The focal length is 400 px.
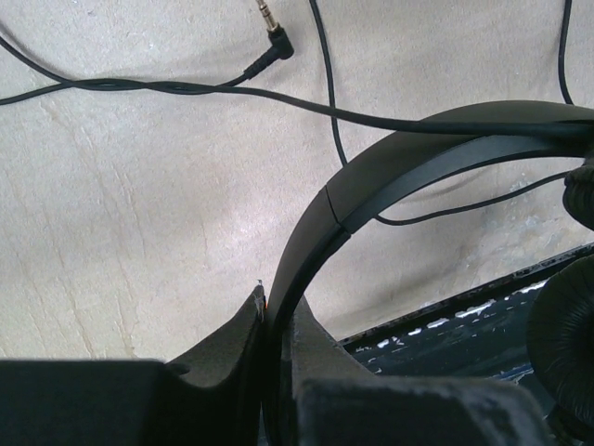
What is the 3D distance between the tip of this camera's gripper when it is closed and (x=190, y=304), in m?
0.099

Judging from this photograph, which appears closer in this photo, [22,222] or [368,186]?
[368,186]

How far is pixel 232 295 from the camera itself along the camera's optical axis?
8.99 inches

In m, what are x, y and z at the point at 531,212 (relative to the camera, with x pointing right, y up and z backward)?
(0.133, 0.006, -0.223)

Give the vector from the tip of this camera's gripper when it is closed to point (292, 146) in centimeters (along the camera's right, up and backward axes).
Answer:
(0.3, 6.4, -5.0)

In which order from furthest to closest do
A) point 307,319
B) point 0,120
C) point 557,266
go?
1. point 557,266
2. point 0,120
3. point 307,319

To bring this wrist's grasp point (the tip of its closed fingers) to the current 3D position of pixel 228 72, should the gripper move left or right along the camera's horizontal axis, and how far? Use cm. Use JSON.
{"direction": "left", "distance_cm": 2.6}

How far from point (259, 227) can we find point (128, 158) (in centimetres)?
7.3

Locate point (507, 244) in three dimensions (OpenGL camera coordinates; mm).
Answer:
(123, -13, -230)

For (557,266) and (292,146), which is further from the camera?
(557,266)

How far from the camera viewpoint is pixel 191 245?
0.215m

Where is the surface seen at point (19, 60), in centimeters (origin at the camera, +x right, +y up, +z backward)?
(-12.1, 7.0, -17.4)

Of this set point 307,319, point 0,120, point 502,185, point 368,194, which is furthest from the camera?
point 502,185

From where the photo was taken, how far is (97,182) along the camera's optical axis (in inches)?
7.77

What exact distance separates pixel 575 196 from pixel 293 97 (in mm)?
122

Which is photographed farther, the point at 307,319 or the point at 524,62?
the point at 524,62

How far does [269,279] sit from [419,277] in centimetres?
8.8

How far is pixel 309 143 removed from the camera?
0.198m

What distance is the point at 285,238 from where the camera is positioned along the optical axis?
217 mm

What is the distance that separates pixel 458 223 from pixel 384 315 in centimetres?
7.0

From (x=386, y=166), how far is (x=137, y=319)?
191 mm

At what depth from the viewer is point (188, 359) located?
83mm

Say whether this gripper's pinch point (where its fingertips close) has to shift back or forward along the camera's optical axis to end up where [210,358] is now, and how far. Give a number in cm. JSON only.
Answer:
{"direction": "back", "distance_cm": 6.5}

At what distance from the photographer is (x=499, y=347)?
253 mm

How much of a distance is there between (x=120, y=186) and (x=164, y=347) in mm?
101

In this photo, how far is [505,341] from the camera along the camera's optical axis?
0.827ft

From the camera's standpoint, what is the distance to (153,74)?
18.0cm
